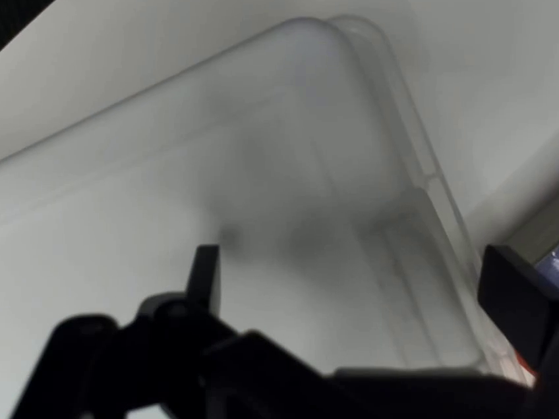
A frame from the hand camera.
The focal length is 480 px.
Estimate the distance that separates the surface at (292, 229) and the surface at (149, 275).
2.1 inches

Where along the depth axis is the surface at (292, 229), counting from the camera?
6.5 inches

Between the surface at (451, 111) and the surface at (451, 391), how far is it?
9.0 inches

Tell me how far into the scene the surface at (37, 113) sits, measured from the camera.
12.7 inches

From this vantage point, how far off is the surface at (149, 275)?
6.7 inches

